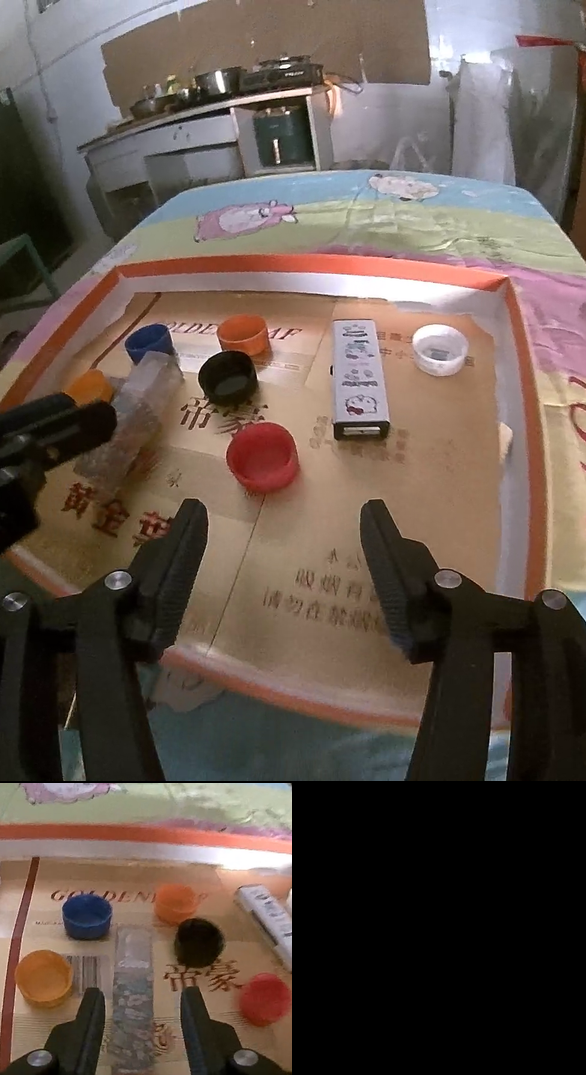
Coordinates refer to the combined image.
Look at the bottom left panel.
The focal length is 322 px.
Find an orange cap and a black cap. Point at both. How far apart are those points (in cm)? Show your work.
Orange cap: at (175, 901), depth ~ 21.5 cm
Black cap: at (200, 941), depth ~ 18.9 cm
Gap across the image ~ 2.7 cm
Depth gap = 21.5 - 18.9 = 2.6 cm
Distance = sqrt(gap across the image**2 + depth gap**2) = sqrt(2.7**2 + 2.6**2) = 3.7 cm
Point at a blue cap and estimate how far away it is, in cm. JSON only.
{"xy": [87, 916], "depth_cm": 19.4}
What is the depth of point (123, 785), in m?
0.36
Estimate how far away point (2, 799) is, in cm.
31.2
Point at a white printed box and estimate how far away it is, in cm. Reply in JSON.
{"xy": [277, 928], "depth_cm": 20.7}
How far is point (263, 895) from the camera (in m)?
0.23
